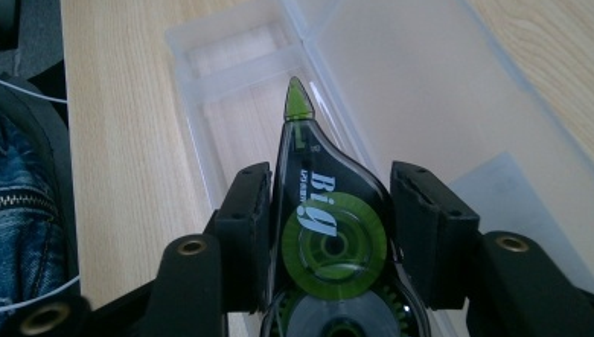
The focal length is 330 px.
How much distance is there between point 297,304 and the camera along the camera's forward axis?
3.30 inches

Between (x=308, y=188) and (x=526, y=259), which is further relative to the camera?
(x=308, y=188)

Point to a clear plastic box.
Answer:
(232, 96)

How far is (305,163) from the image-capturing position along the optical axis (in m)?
0.09

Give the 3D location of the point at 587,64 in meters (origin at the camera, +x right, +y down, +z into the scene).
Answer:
(0.164, -0.059, 0.182)

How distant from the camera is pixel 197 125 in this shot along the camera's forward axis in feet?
0.62

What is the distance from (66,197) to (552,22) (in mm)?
307

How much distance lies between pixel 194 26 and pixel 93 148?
9.9cm

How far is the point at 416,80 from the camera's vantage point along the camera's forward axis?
0.19 metres

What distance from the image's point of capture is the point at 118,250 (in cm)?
16.9

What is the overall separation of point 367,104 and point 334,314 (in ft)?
0.42

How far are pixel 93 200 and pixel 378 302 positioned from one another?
0.16 m

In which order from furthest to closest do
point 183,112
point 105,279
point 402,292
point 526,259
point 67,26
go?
point 67,26
point 183,112
point 105,279
point 402,292
point 526,259

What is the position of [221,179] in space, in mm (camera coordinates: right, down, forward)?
(-40, 6, 177)

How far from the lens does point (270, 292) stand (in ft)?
0.28

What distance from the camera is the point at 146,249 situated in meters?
0.17

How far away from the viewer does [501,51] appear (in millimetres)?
190

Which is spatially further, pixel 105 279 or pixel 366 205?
pixel 105 279
